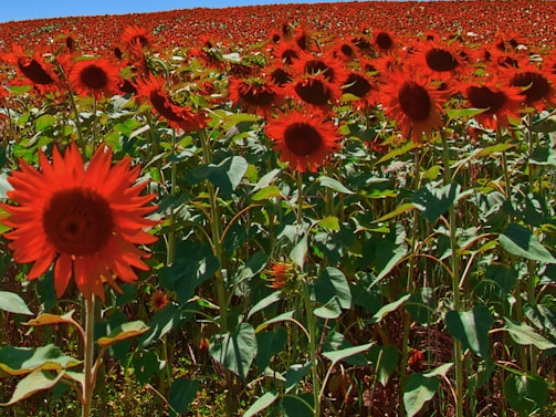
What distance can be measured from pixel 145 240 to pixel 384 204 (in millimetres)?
2386

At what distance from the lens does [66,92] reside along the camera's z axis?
3.30m

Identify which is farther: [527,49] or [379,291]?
[527,49]

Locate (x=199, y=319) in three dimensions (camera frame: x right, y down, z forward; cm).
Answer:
(-34, 48, 342)

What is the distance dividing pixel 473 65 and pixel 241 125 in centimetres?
116

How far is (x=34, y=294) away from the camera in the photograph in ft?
10.8

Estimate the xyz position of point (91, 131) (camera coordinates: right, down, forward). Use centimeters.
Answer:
(-89, -37, 366)

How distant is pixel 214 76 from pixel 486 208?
157cm

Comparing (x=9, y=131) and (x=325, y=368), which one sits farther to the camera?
(x=9, y=131)

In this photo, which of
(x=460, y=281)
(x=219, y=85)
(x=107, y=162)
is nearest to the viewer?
(x=107, y=162)

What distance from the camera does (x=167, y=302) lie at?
10.1ft

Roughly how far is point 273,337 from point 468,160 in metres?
0.76

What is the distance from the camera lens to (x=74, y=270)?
4.81ft

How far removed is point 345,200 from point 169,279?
126 centimetres

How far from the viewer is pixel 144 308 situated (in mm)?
3395

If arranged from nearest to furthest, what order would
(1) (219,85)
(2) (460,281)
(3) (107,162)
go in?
(3) (107,162) → (2) (460,281) → (1) (219,85)

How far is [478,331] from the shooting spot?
86.2 inches

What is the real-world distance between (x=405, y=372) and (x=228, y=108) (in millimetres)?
1536

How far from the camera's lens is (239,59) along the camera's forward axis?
128 inches

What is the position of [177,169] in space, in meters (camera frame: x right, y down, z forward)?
(-0.42, -0.16, 3.28)

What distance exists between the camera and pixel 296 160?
9.02ft

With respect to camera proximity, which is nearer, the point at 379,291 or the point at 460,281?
the point at 460,281

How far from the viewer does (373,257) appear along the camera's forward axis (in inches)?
122
